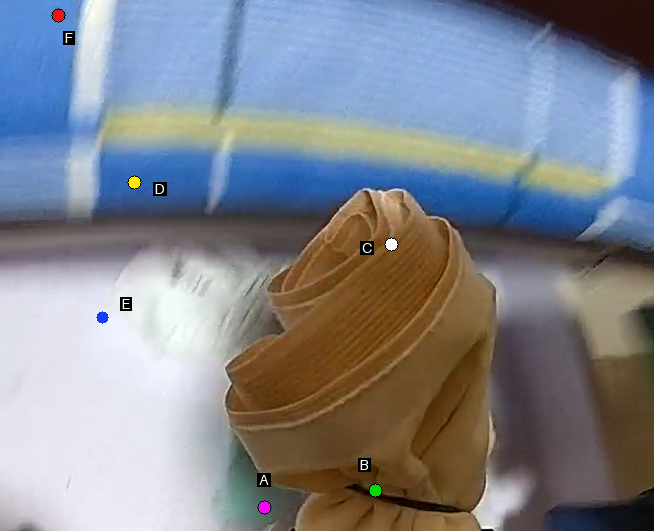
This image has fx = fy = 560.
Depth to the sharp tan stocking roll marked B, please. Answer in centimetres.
9.3 centimeters
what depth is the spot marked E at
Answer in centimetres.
36.9 centimeters
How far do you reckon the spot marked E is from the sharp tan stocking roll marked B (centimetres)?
32.2 centimeters
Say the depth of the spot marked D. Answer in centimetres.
17.3 centimeters
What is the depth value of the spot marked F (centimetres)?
14.6 centimeters
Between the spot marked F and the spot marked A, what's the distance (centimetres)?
29.7 centimeters
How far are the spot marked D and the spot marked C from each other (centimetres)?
11.1 centimeters
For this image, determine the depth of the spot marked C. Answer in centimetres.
9.4 centimeters
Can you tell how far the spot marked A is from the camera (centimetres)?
32.6 centimeters
